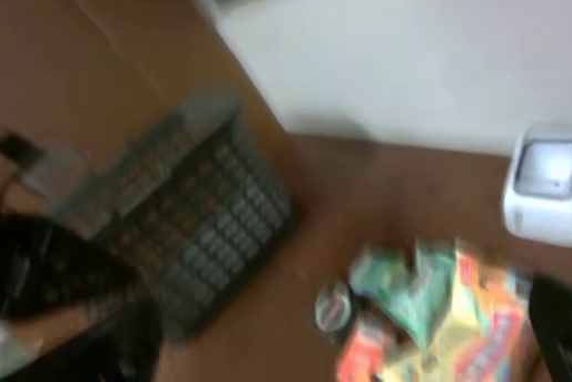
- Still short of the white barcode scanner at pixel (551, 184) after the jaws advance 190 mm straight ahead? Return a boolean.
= True
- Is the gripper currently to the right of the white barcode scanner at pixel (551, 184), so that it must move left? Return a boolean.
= False
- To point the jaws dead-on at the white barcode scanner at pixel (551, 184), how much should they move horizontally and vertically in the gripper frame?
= Right: 267 mm / down: 118 mm
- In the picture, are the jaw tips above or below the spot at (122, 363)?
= Above
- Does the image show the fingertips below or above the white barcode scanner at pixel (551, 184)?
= Below
